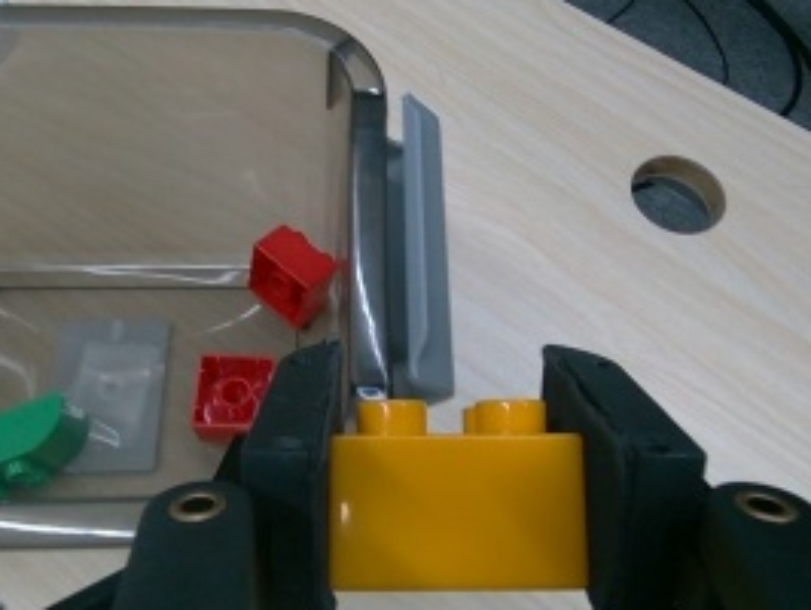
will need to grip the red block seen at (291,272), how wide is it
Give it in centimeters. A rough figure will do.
Just about 4 centimeters.
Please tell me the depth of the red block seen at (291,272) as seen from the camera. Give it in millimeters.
285 millimeters.
